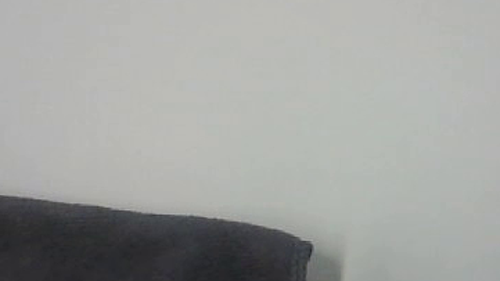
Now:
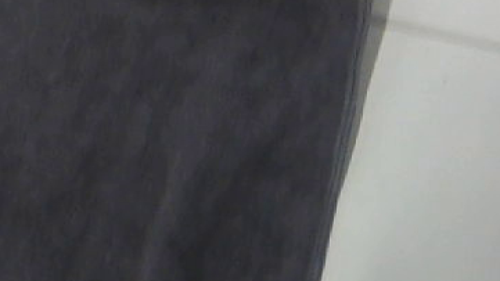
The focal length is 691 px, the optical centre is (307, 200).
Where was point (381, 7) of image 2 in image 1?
out of view
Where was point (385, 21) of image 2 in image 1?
out of view
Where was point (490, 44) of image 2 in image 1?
out of view
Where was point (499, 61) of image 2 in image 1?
out of view
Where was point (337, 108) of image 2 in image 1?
out of view
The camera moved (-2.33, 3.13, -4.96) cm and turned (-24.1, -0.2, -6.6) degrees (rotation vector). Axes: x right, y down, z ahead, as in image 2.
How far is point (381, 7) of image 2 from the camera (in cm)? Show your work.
In image 1: out of view, so can't triangulate
Estimated depth ≈ 27.3 cm
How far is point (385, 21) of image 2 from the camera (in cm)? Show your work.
In image 1: out of view, so can't triangulate
Estimated depth ≈ 27.2 cm
